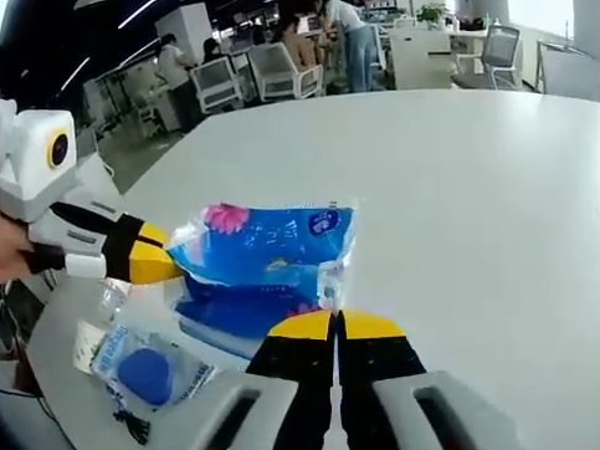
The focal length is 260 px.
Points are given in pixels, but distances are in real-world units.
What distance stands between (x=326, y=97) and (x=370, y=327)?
0.895m

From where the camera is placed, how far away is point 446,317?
0.243 metres

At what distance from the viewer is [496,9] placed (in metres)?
2.120

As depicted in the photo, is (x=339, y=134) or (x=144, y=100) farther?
(x=144, y=100)

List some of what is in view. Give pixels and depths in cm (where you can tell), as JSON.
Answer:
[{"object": "small clear bag", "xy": [143, 369]}, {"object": "blue pack", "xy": [267, 244], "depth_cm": 16.9}]

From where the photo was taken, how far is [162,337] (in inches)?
12.60

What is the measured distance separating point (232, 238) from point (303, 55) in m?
2.309

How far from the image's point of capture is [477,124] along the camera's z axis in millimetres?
484

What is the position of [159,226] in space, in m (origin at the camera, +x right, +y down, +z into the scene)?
(-0.313, 0.012, 0.524)

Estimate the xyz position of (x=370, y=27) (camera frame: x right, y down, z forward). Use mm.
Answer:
(658, -1928, 1974)

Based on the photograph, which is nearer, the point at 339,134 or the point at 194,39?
the point at 339,134

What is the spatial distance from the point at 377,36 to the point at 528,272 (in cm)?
279.6

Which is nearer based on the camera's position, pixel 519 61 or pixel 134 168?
pixel 519 61

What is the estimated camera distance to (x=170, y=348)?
0.287 meters

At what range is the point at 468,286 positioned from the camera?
0.257m

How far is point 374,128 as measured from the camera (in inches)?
22.90

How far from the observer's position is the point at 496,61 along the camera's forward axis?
1.389 meters

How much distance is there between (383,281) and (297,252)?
179 mm
